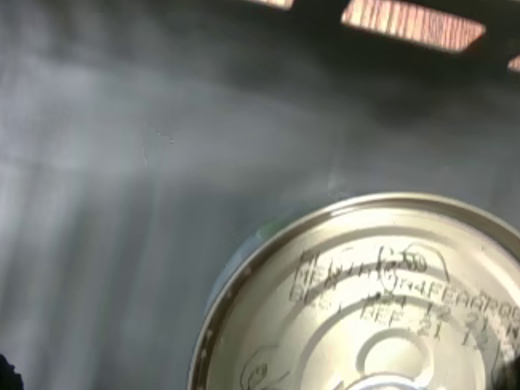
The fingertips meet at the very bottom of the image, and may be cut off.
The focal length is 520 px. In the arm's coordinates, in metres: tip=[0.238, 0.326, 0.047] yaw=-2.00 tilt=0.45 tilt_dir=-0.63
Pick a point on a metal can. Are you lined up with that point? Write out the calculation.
Metal can: at (399, 286)
Spot straight below the gripper: (272, 382)
Error right in the picture ≈ 0.023 m
Error up in the picture ≈ 0.018 m
Picture right, in the arm's axes = (cos(yaw), sin(yaw)) = (cos(-2.00), sin(-2.00)) = (-0.416, -0.909)
Picture up, in the arm's axes = (-sin(yaw), cos(yaw)) = (0.909, -0.416)
Move = error right × picture right + error up × picture up = 0.023 × (-0.416, -0.909) + 0.018 × (0.909, -0.416) = (0.007, -0.028) m
Goal = tip + move = (0.238, 0.326) + (0.007, -0.028) = (0.245, 0.298) m
Distance to move = √(0.007² + (-0.028)²) = 0.029 m
Lined up (within 0.02 m)? 0.029 ≥ 0.02, so no
